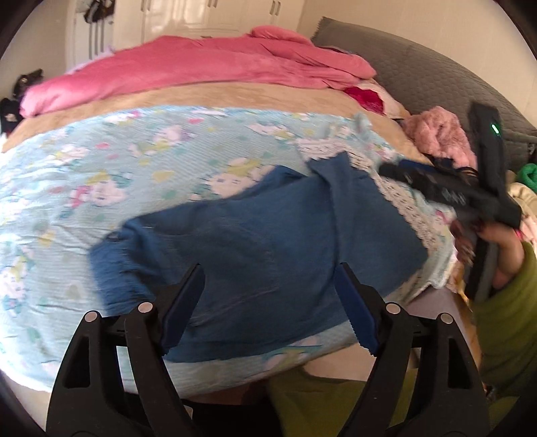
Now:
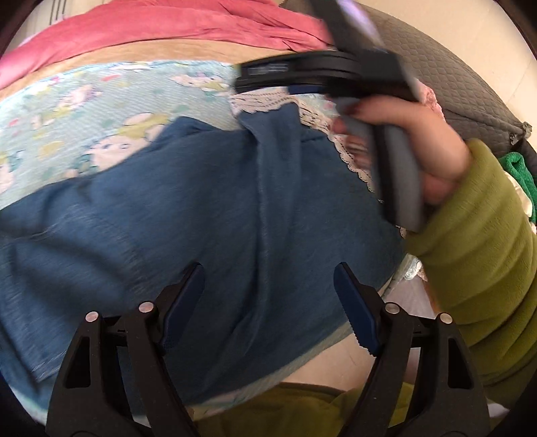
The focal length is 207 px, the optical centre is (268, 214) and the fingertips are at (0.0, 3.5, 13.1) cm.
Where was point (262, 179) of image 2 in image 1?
[336, 208]
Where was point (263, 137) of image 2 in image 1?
[332, 181]
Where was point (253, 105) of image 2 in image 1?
[316, 152]
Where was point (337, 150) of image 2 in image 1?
[376, 185]
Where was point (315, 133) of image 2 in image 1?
[361, 173]
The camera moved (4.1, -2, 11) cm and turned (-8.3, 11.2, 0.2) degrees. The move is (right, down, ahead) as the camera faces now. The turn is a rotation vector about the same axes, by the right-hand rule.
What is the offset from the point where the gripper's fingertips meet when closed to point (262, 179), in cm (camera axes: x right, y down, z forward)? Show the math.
Match in image 1: (336, 208)
Lens distortion: too large to triangulate
Estimated depth ≈ 17.0 cm
Right of the camera = (x − centre x) × depth ÷ focal length = (262 − 268) × 17.0 ÷ 207 = -0.5 cm
Down from the camera = (y − centre y) × depth ÷ focal length = (179 − 214) × 17.0 ÷ 207 = -2.9 cm
From the fingertips = (right, down, depth) − fingertips = (-0.5, -2.9, 17.0) − (0.0, 3.5, 13.1) = (-0.5, -6.4, 3.9) cm
Between the fingers? no
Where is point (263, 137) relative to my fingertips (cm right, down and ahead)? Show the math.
Match in image 1: (332, 181)
Lens distortion: too large to triangulate
Estimated depth ≈ 19.2 cm
Right of the camera ≈ -0.4 cm
Down from the camera ≈ -7.5 cm
From the fingertips = (right, down, depth) − fingertips = (-0.4, -7.5, 19.2) − (0.0, 3.5, 13.1) = (-0.4, -11.0, 6.1) cm
Between the fingers? no
